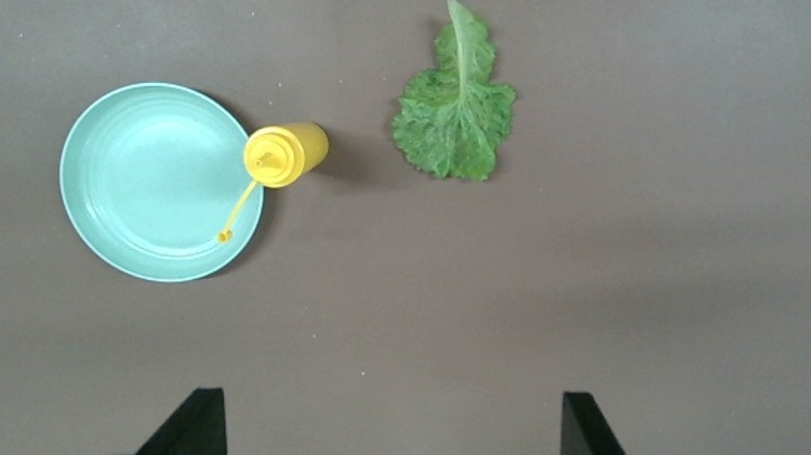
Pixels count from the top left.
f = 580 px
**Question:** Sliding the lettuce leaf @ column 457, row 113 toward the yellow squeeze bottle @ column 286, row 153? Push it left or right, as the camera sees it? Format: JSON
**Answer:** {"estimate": "left"}

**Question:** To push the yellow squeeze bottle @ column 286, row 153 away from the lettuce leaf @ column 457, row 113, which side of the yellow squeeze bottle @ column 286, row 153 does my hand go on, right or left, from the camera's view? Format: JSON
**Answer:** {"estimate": "right"}

